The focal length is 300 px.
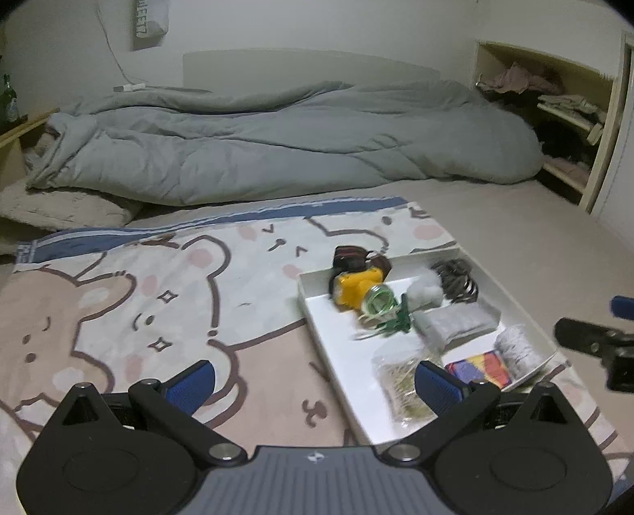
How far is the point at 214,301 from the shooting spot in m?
0.454

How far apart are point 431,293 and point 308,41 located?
1.139 metres

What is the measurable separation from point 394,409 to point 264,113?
91.9cm

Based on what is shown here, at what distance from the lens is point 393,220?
26.33 inches

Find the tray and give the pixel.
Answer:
(339, 362)

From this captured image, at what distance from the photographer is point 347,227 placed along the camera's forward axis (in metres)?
0.628

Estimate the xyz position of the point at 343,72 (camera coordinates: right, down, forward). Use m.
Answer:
(0.111, -0.796, 1.124)

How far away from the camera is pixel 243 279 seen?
495 millimetres

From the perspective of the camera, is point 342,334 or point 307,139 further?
point 307,139

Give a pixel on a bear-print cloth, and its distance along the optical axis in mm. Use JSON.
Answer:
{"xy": [153, 288], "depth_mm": 471}

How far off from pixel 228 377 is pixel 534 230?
0.905 meters

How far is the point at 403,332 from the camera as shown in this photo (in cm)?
42.1

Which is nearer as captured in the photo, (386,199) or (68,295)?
(68,295)

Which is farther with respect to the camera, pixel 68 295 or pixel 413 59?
pixel 413 59

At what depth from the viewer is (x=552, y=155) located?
1062 millimetres

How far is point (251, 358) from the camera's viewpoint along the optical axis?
37.6cm

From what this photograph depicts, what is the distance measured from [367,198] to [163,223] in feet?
1.708

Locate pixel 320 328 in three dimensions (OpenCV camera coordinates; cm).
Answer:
(0.4, 10.0, 42.5)

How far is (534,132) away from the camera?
0.996 m
